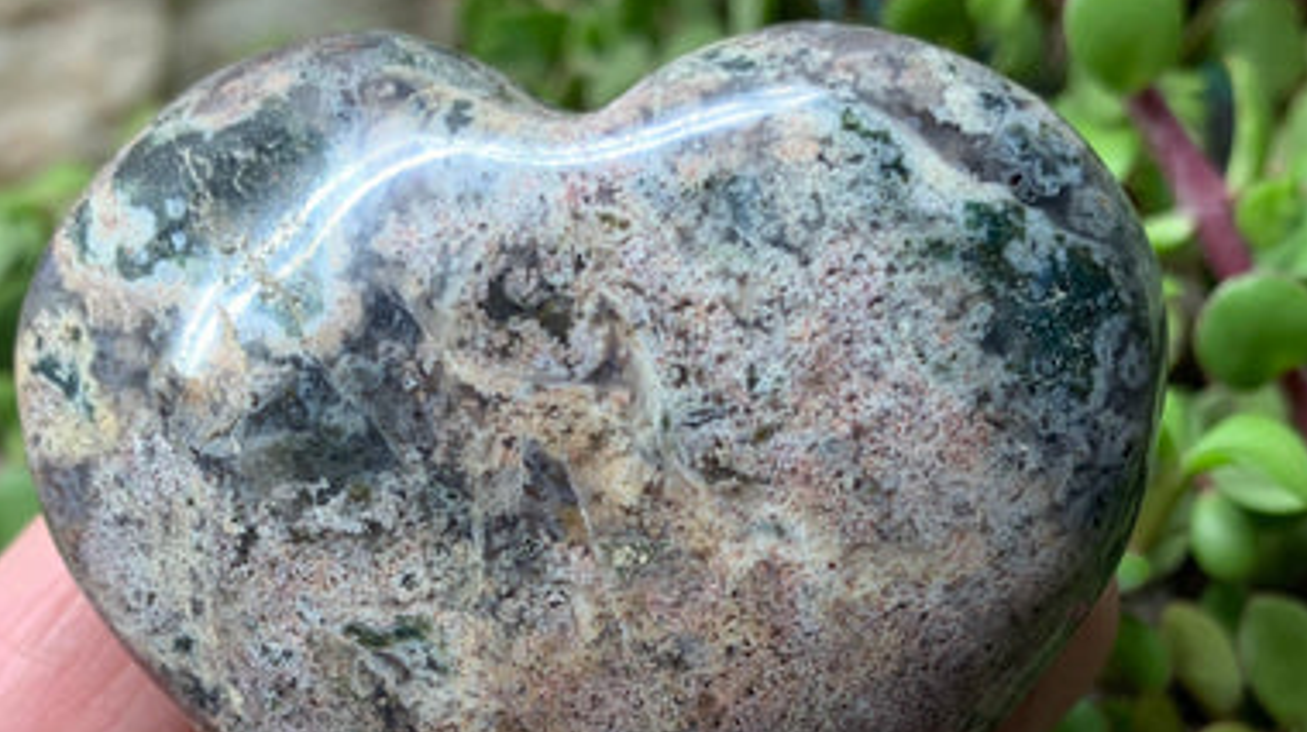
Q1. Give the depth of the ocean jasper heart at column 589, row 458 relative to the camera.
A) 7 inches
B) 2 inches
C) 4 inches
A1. A

